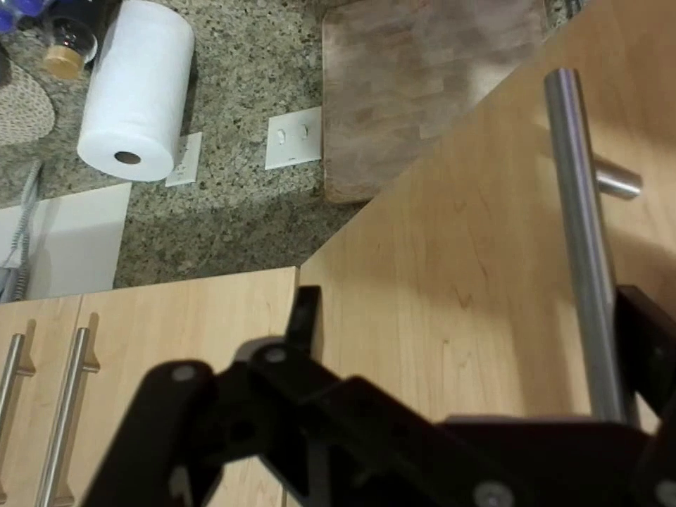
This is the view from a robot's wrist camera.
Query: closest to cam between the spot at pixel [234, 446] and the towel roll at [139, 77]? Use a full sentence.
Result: Comparing how far the spot at pixel [234, 446] and the towel roll at [139, 77] are from the camera, the nearer is the spot at pixel [234, 446].
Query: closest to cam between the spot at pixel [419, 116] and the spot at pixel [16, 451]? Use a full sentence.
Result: Comparing how far the spot at pixel [419, 116] and the spot at pixel [16, 451] are from the camera, the nearer is the spot at pixel [16, 451].
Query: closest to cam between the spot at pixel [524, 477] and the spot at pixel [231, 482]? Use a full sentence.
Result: Comparing how far the spot at pixel [524, 477] and the spot at pixel [231, 482] are from the camera, the nearer is the spot at pixel [524, 477].
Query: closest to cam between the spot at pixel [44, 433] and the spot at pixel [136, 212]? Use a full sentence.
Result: Comparing how far the spot at pixel [44, 433] and the spot at pixel [136, 212] are from the camera, the nearer is the spot at pixel [44, 433].
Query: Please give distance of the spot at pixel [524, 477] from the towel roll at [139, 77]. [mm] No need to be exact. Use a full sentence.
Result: The distance of the spot at pixel [524, 477] from the towel roll at [139, 77] is about 961 millimetres.
